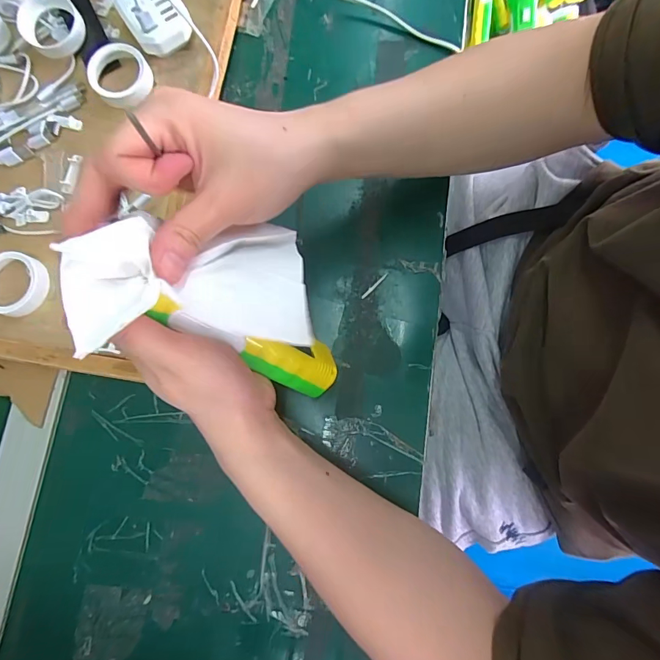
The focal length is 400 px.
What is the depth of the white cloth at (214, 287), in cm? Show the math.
Edge pixels: (60, 292), (304, 280)
Actual span ≈ 12.7 cm
Span in pixels = sqrt((304 - 60)^2 + (292 - 280)^2) = 244 px
Distance from the camera = focal length * actual span / span in pixels = 400 * 12.7 / 244 = 20.8 cm
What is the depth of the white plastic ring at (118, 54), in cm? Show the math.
Edge pixels: (86, 75), (153, 75)
Actual span ≈ 6.1 cm
Span in pixels = 153 - 86 = 67 px
Distance from the camera = focal length * actual span / span in pixels = 400 * 6.1 / 67 = 36.4 cm
